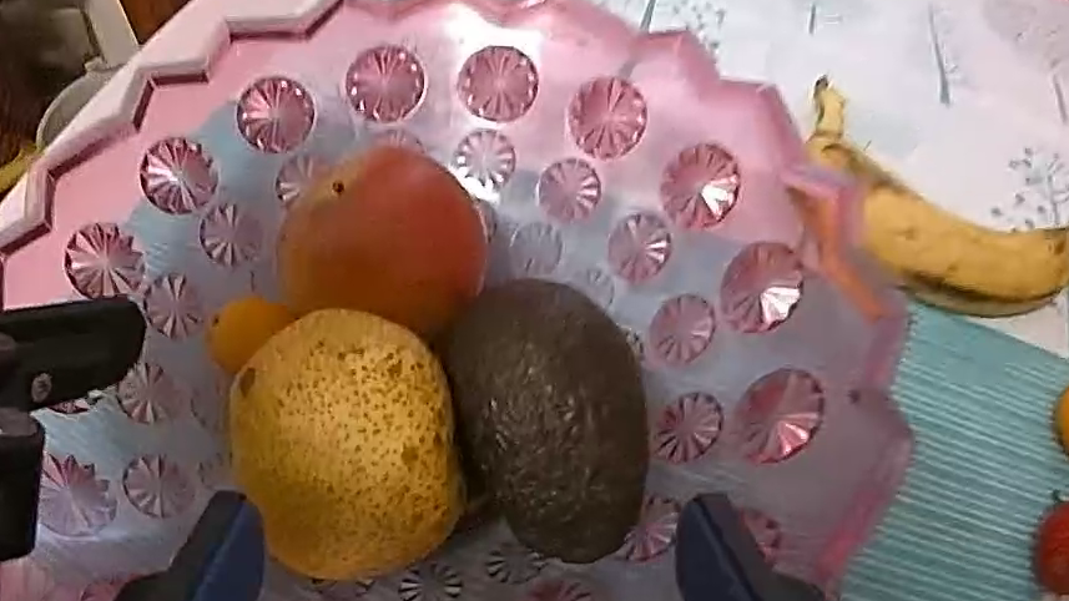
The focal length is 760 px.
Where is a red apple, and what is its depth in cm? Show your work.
Pixel: (387, 232)
Endpoints: (286, 218), (488, 254)
Apparent span = √((488 - 286)² + (254 - 218)²) = 205 px
Physical span ≈ 6.4 cm
Distance = focal length · physical span / apparent span = 760 · 6.4 / 205 = 23.7 cm
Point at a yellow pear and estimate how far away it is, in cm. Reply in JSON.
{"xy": [343, 444], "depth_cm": 17.3}
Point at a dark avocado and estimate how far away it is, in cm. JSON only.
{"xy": [549, 413], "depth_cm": 19.2}
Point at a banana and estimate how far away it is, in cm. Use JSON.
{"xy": [954, 245], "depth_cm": 24.3}
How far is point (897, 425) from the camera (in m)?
0.167
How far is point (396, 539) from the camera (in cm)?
18.1
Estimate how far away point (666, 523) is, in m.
0.200
